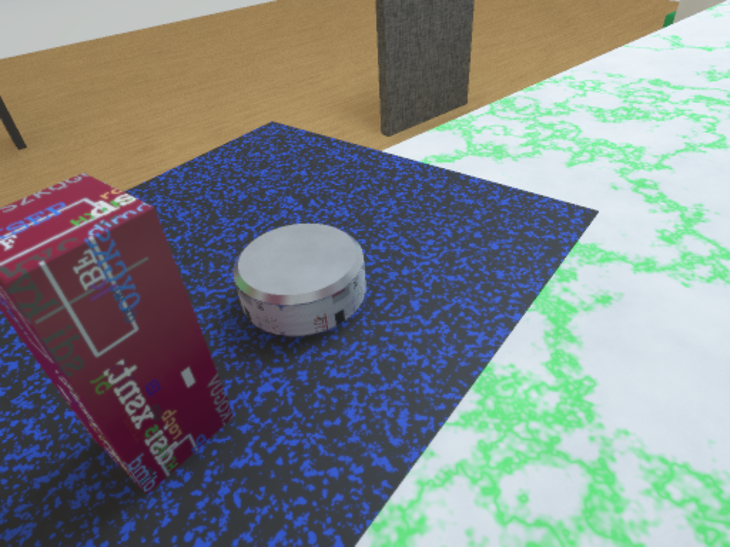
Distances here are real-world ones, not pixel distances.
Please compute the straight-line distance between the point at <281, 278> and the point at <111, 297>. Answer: ~13 cm
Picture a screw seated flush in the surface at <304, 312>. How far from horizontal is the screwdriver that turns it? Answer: ~0 deg
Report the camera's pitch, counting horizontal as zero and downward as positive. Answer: ~39 deg
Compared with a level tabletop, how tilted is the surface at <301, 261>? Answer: ~0 deg
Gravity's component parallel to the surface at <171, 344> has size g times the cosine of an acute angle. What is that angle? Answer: ~0 deg
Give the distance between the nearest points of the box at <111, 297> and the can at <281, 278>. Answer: ~5 cm
